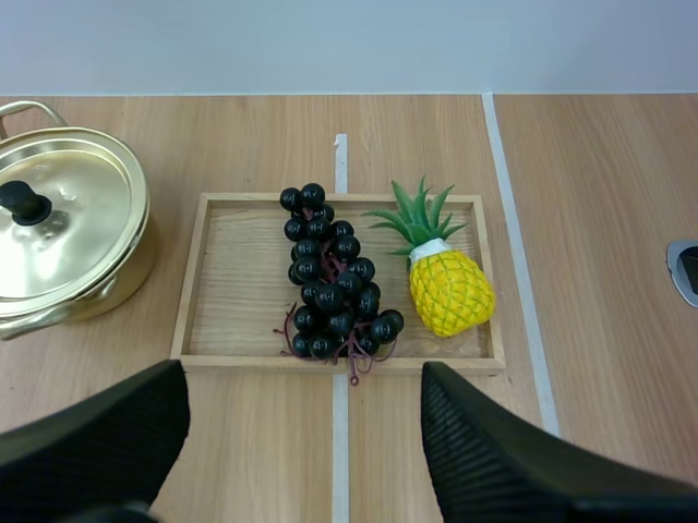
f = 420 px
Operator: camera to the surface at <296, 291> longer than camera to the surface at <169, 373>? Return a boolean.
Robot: True
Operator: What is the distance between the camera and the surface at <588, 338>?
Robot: ~36.0 centimetres.
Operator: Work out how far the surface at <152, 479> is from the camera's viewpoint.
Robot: ~9.7 centimetres.
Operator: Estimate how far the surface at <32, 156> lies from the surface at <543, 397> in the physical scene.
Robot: ~47.3 centimetres.
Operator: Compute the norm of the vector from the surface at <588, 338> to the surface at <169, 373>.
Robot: ~35.8 centimetres.
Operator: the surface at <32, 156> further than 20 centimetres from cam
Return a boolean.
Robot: True
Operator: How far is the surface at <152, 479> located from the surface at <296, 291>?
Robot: ~27.5 centimetres.
